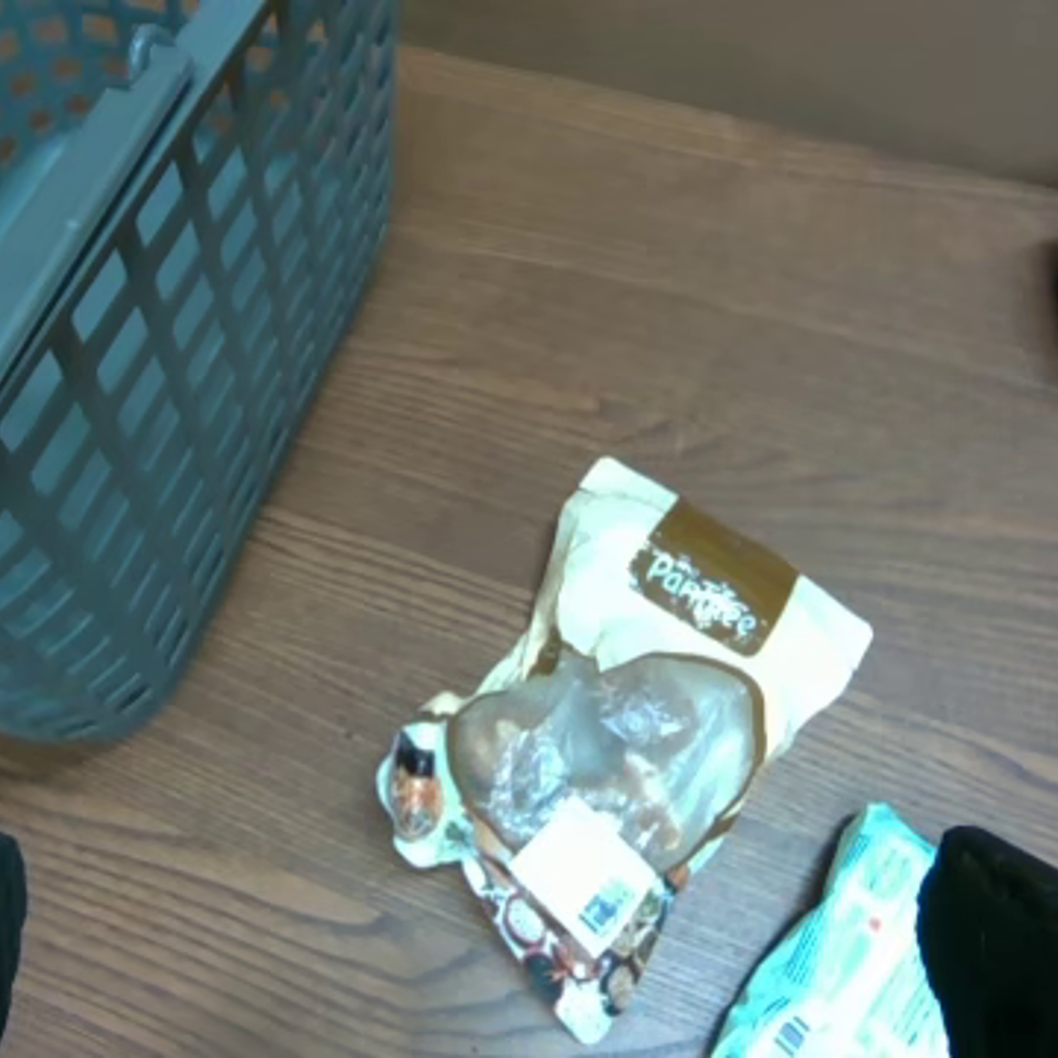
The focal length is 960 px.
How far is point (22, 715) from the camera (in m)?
0.34
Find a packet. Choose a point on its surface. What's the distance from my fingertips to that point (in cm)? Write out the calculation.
Where the fingertips would meet: at (452, 869), depth ≈ 9.5 cm
Packet: at (559, 783), depth ≈ 38.6 cm
Forward = object depth - fingertip depth = 38.6 - 9.5 = 29.1 cm
Right of the fingertips ≈ 4.0 cm
Down from the fingertips ≈ 6.8 cm
Distance = sqrt(forward^2 + right^2 + down^2) = sqrt(29.1^2 + 4.0^2 + 6.8^2) = 30.2 cm
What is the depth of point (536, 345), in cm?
54.0
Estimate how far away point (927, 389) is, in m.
0.52
